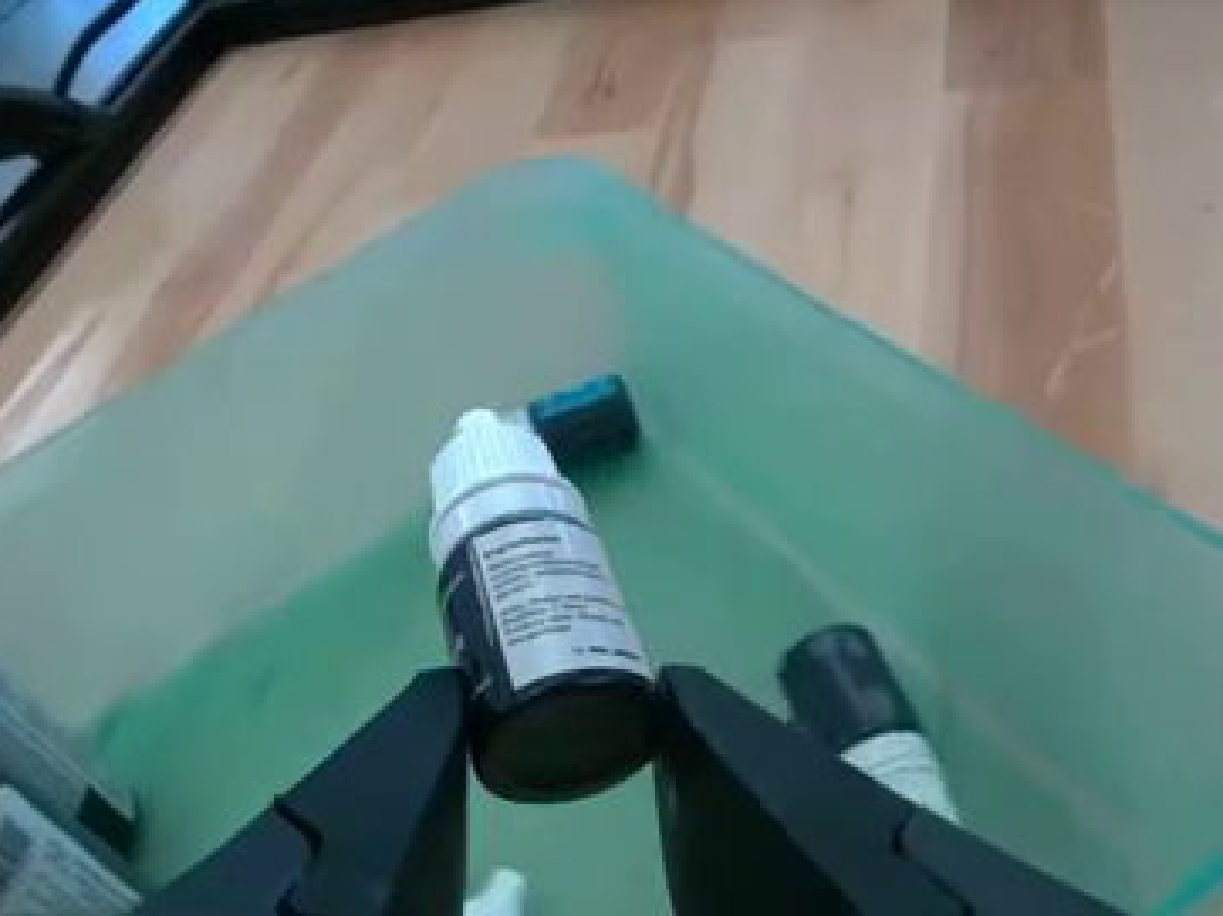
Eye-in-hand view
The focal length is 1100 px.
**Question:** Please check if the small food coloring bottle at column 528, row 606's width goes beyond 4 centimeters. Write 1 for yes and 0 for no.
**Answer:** 0

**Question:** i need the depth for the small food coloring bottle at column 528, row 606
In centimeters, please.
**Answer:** 10.2 centimeters

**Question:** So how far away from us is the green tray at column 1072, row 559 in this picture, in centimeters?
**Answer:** 15.6 centimeters

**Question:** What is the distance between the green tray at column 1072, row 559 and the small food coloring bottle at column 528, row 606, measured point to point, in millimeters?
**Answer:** 97 millimeters

